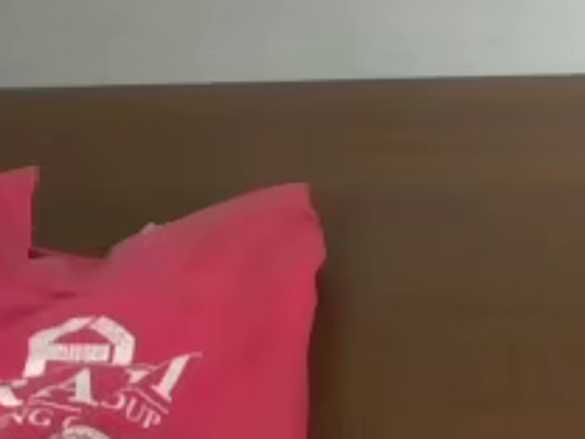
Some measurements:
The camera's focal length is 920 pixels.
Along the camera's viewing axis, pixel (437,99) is 59.0cm out.
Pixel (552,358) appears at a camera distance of 36.2cm.
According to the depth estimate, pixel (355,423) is 35.3cm from the camera.
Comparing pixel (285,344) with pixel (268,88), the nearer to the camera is pixel (285,344).
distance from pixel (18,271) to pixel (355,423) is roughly 15.4cm
